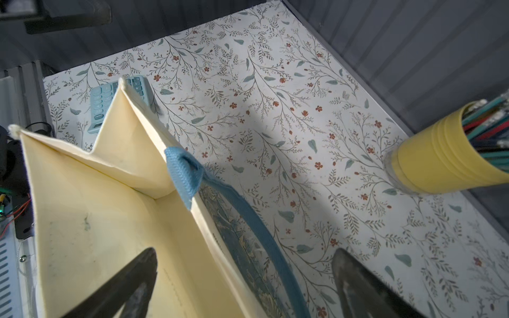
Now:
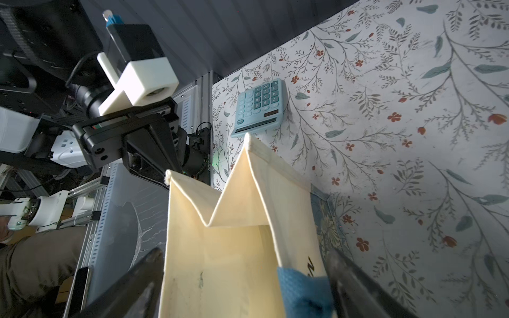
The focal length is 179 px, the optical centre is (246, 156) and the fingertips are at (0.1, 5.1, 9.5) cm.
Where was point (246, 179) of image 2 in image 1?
[125, 115]
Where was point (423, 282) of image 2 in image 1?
[262, 199]
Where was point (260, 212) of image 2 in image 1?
[144, 157]
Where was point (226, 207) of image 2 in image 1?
[108, 140]
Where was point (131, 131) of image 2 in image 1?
out of view
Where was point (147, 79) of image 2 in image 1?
out of view
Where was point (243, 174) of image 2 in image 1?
[122, 109]
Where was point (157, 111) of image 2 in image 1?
out of view
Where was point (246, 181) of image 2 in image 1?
[125, 117]
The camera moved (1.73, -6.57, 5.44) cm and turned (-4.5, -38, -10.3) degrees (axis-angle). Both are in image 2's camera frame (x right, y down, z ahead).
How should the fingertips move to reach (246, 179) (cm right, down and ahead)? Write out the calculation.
Same point in image 1: (125, 115)
Lens distortion: small
With the camera's turn undone = (125, 115) rotated by (4.5, 38, 10.3) degrees = (266, 99)
Parallax in y = 99 - 179 = -80 px
Pixels from centre = 99 - 156 = -57 px
Depth = (focal length * move down - pixels from centre * move ahead) / parallax = (179 * (-6.57) - (-57) * 5.44) / (-80) = (-1176.03 - (-310.08)) / (-80) = -865.95 / (-80) = 10.8 cm
Right of the camera = (x - centre x) * depth / focal length = (246 - 246) * 10.8 / 179 = 0.0 cm
Down from the camera = (y - centre y) * depth / focal length = (179 - 156) * 10.8 / 179 = 1.4 cm
Offset = (right, down, depth) - fingertips = (0.0, 1.4, 10.8) - (0.1, 5.1, 9.5) = (-0.1, -3.7, 1.3) cm
Between the fingers? no
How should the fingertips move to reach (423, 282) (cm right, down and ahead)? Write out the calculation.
Same point in image 1: (262, 199)
Lens distortion: small
With the camera's turn undone = (262, 199) rotated by (4.5, 38, 10.3) degrees = (399, 212)
Parallax in y = 212 - 282 = -70 px
Pixels from centre = 212 - 156 = 56 px
Depth = (focal length * move down - pixels from centre * move ahead) / parallax = (179 * (-6.57) - 56 * 5.44) / (-70) = (-1176.03 - 304.64) / (-70) = -1480.67 / (-70) = 21.2 cm
Right of the camera ~ 21.1 cm
Down from the camera ~ 14.1 cm
Offset = (right, down, depth) - fingertips = (21.1, 14.1, 21.2) - (0.1, 5.1, 9.5) = (21.0, 9.0, 11.7) cm
Between the fingers? no
